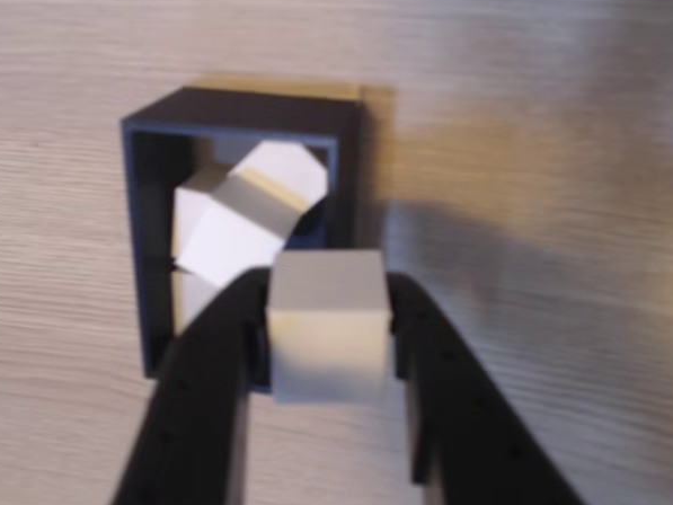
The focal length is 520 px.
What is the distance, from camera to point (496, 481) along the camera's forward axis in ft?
0.22

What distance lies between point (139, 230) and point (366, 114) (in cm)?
7.7

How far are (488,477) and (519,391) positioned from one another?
0.401ft

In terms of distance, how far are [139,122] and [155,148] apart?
0.01 metres

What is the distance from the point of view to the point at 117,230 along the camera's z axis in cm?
17.3

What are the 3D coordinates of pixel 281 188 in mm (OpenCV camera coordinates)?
(-15, -17, 139)

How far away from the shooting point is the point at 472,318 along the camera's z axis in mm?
172

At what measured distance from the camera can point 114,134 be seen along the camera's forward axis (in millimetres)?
164

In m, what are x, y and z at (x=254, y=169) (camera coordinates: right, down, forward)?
(-0.023, -0.023, 0.139)

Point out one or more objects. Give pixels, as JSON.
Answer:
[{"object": "small plain white cube", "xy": [330, 324]}, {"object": "small black open-topped box", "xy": [241, 111]}, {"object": "pale wood-grain table", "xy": [529, 117]}]

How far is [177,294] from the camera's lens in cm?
15.5

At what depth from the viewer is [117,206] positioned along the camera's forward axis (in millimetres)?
171

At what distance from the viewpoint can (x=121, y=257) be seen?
176 mm

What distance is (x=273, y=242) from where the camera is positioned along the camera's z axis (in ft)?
0.43
